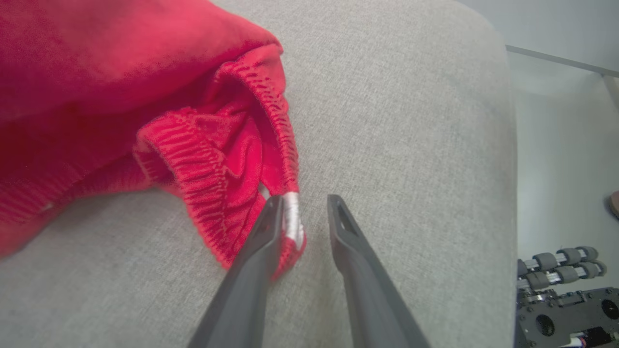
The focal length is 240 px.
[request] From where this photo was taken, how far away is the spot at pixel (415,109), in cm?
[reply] About 15.3cm.
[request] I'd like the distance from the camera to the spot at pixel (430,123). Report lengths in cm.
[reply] About 15.1cm.
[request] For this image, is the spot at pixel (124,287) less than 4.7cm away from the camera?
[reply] Nope.
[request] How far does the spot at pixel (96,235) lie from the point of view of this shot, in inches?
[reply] About 4.5in.
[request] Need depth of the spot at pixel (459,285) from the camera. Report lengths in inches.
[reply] About 4.5in.
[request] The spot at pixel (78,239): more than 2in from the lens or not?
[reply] Yep.
